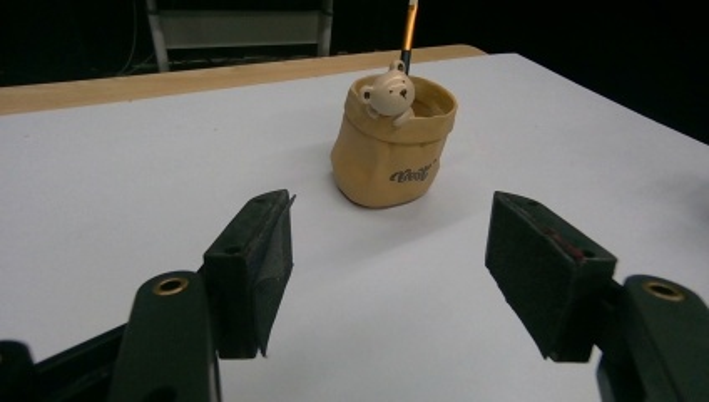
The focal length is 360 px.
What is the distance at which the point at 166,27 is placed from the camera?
1.42m

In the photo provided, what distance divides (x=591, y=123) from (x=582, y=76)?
474 millimetres

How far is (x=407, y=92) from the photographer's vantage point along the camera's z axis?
21.5 cm

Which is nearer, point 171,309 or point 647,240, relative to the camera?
point 171,309

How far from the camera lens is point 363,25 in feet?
7.32

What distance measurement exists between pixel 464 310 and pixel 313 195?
0.14 m

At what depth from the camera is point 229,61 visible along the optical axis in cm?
197.9

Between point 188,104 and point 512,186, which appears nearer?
point 512,186

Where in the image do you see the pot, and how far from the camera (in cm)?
(393, 151), 24.4 cm

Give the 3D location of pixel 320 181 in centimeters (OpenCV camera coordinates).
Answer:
(-2.8, -1.6, 29.3)

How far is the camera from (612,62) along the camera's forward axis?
764 millimetres

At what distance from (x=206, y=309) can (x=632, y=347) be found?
0.07m

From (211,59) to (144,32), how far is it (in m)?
0.40

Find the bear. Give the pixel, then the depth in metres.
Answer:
(388, 92), 0.212 metres

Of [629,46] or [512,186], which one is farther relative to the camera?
[629,46]

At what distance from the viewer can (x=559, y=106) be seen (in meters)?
0.48

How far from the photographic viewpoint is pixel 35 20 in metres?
1.18

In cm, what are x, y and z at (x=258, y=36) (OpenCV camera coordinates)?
(-42.8, -73.2, 160.0)

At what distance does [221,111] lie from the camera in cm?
34.9
